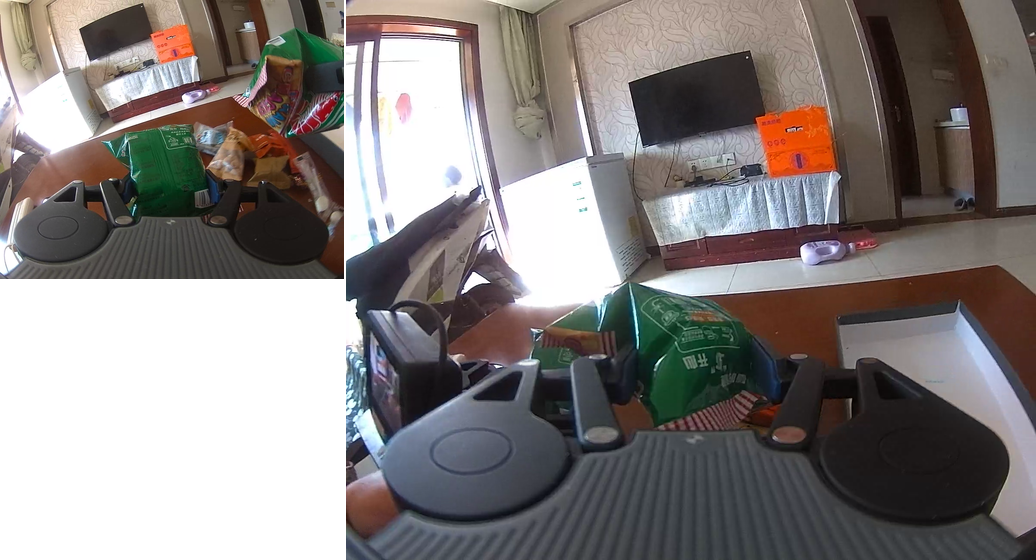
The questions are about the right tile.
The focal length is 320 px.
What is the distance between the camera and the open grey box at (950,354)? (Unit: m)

0.273 m.

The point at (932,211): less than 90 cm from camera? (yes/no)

No.

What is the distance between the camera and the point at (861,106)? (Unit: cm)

178.7 cm.

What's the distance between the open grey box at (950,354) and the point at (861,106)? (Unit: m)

2.096 m.

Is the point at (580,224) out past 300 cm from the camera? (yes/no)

No.

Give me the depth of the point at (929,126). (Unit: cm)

256.9 cm.

